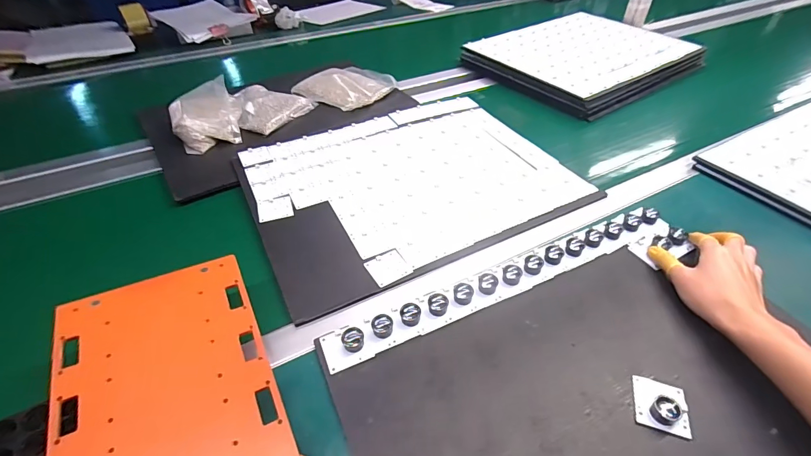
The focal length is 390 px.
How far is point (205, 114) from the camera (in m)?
0.706
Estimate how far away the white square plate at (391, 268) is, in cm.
49.2
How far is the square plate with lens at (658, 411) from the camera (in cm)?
36.2
